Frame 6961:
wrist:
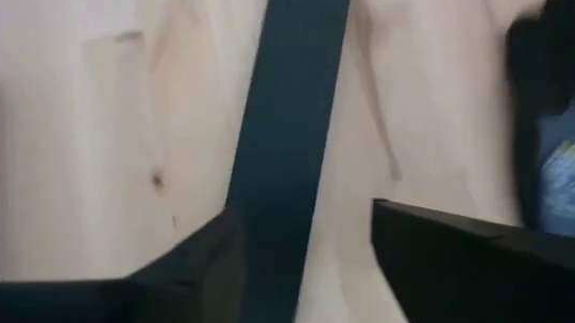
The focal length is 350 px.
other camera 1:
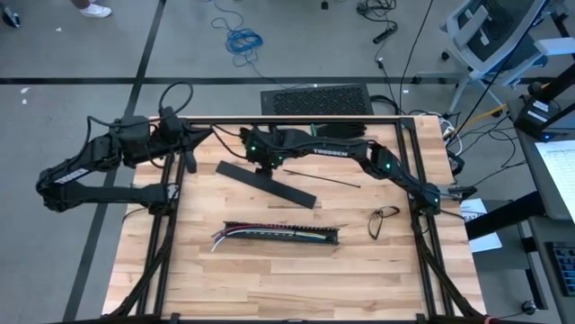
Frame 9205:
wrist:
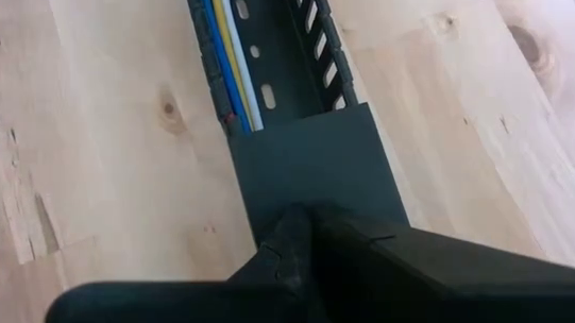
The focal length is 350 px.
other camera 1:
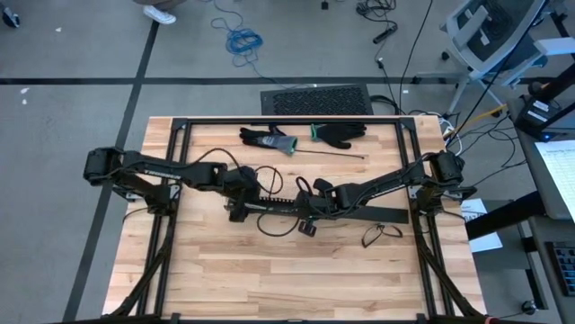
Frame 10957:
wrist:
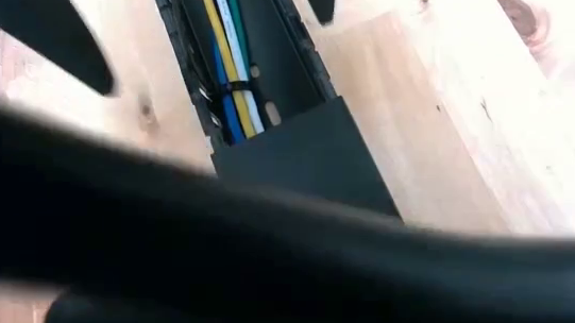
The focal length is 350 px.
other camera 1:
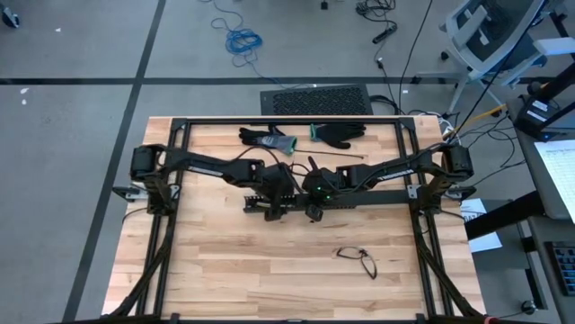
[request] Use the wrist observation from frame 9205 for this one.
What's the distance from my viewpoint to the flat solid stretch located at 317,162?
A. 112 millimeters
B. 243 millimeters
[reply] A.
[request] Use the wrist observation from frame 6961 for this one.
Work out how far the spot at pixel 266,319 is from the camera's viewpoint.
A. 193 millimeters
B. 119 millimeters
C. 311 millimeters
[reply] A.
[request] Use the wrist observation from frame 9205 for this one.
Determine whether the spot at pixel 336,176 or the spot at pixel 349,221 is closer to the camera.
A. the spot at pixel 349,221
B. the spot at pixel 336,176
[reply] A.
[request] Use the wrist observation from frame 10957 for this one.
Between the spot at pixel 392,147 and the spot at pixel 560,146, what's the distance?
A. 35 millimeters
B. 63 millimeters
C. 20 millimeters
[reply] B.
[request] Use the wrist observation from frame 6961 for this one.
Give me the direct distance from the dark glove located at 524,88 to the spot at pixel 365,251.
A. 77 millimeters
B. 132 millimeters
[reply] B.
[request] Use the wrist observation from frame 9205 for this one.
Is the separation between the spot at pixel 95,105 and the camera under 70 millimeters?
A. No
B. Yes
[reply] A.
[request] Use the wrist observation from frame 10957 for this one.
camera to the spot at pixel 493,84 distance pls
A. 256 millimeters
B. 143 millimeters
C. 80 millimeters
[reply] B.
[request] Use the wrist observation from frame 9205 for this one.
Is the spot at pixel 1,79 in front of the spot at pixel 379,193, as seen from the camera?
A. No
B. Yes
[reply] A.
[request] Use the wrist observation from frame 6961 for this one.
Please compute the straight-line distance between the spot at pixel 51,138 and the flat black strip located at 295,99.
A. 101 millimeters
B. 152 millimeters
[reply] B.
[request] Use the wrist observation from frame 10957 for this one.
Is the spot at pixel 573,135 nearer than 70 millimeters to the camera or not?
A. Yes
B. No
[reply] B.
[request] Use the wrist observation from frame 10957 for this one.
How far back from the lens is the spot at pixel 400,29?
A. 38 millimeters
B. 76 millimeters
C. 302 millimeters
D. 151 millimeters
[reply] D.
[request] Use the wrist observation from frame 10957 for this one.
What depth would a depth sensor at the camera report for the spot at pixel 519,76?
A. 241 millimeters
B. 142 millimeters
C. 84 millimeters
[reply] B.
